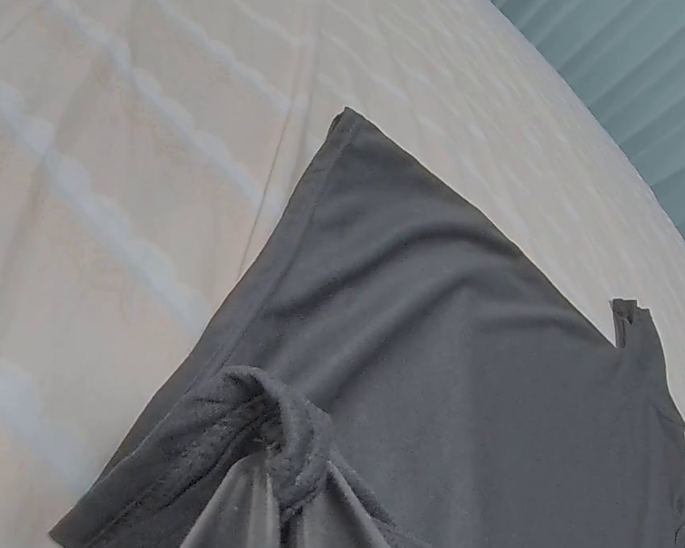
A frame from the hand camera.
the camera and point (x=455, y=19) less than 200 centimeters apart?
yes
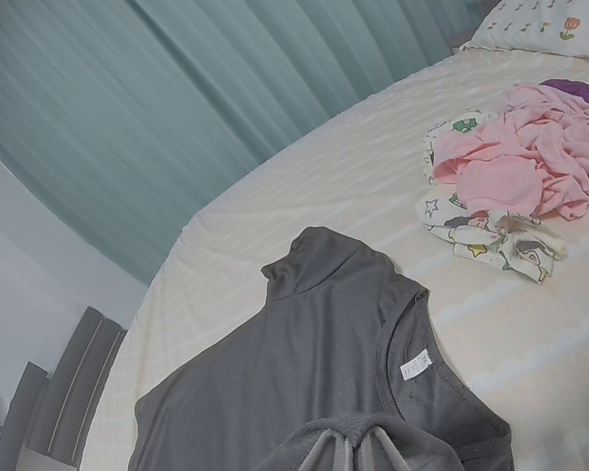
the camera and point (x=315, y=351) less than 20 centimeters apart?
no
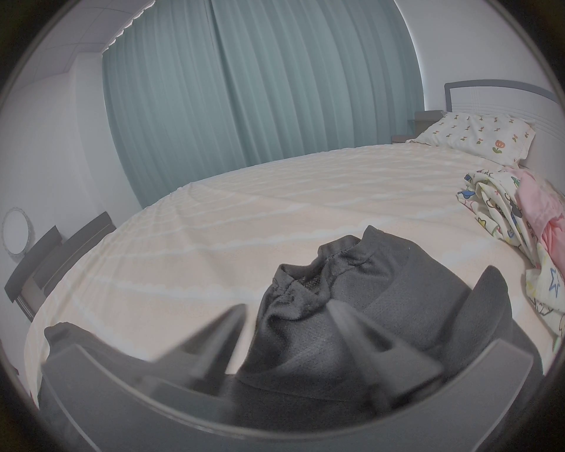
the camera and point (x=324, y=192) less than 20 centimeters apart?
no
